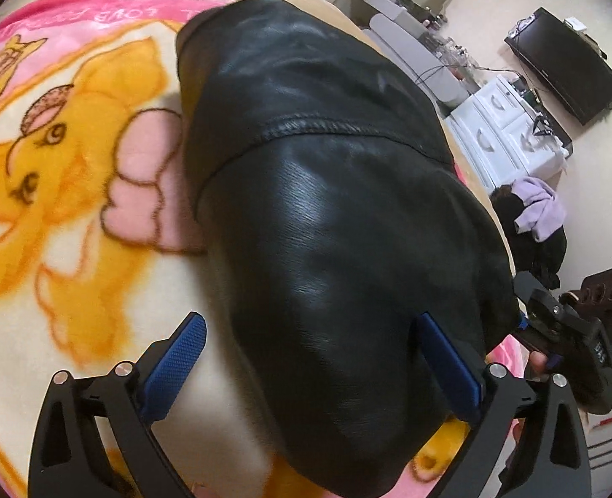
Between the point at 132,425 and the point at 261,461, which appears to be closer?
the point at 132,425

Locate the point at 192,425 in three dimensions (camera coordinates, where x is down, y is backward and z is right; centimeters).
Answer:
(9.0, -10.0, -5.8)

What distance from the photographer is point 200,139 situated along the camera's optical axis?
10.7cm

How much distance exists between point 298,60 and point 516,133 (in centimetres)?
135.7

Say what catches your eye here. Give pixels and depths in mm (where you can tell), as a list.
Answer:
- lilac garment (538, 204)
- black leather jacket (331, 229): 89 mm
- black monitor (563, 69)

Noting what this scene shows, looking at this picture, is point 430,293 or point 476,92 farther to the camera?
point 476,92

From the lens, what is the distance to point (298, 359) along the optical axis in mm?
83

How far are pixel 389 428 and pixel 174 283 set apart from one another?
131 mm

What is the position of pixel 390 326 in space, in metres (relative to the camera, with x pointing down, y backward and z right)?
(0.029, -0.092, 0.032)

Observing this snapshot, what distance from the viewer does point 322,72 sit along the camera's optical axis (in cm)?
10.8

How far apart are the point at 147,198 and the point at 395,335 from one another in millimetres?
163

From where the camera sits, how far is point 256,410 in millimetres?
120

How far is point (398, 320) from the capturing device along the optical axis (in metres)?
0.094

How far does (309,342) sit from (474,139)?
1.444 m

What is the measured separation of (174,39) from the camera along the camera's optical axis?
0.727 feet

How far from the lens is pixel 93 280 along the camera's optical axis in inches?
4.31

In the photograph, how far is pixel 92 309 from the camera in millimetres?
104

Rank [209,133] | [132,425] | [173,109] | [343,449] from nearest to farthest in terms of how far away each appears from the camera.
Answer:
[132,425]
[343,449]
[209,133]
[173,109]
